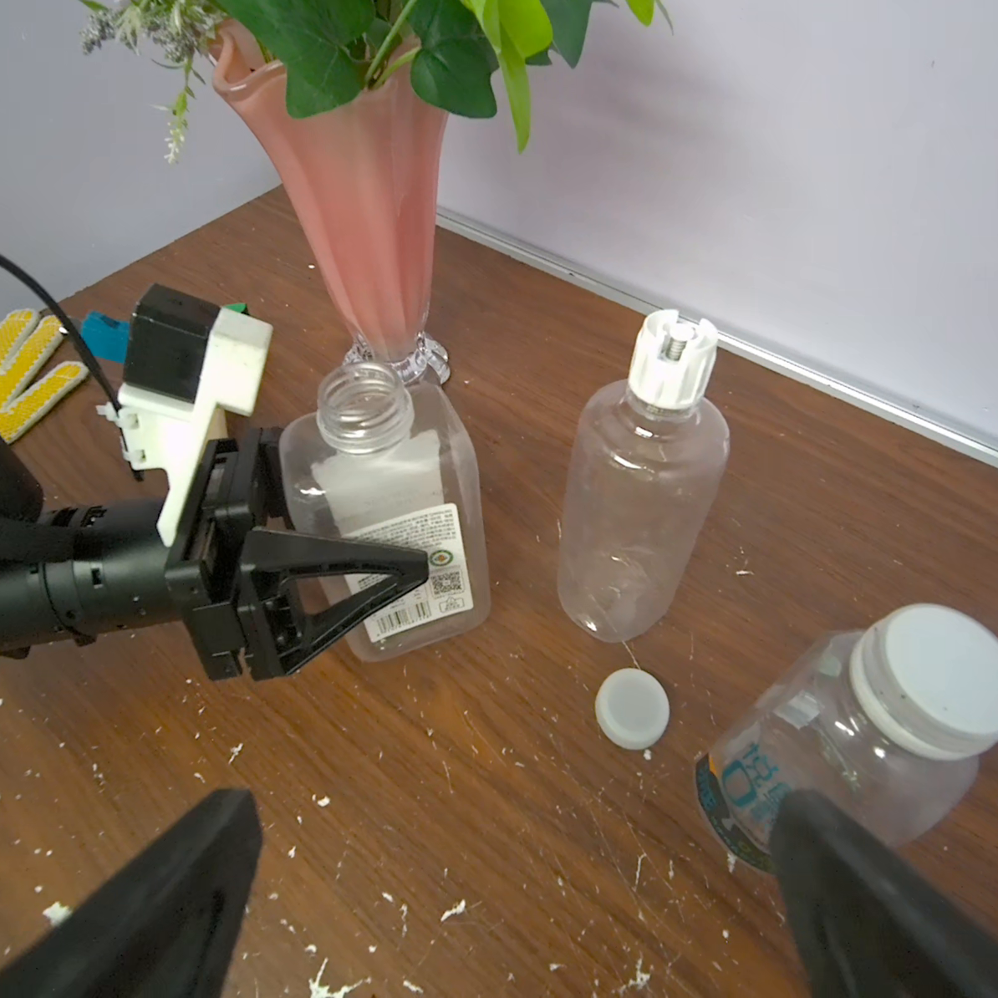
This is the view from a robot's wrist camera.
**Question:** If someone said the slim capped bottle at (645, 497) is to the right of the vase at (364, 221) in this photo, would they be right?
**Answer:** Yes.

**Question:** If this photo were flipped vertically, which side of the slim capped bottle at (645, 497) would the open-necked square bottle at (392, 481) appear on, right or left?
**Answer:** Left.

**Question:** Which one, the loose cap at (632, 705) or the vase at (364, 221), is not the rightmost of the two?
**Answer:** The vase.

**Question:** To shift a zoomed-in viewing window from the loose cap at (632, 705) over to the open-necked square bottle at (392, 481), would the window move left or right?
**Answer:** Left.

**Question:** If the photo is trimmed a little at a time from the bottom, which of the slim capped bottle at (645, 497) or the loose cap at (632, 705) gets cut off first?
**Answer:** The loose cap.

